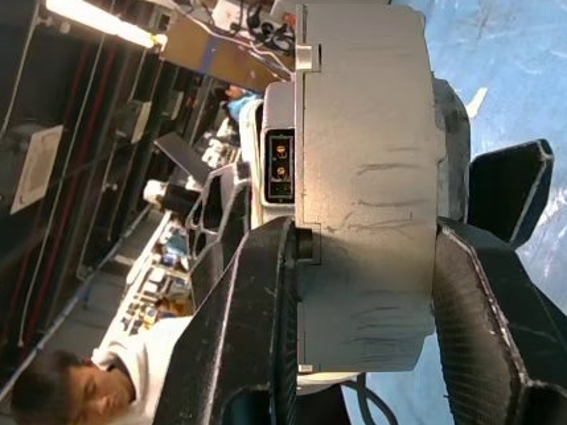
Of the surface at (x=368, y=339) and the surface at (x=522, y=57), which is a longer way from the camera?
surface at (x=522, y=57)
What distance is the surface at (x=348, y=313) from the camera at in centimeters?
10.1
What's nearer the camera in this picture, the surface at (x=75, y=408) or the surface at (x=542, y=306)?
surface at (x=542, y=306)
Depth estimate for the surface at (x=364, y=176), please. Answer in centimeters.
9.5
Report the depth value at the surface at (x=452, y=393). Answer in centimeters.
8.3
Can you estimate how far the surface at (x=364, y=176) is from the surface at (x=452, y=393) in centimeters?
3.9
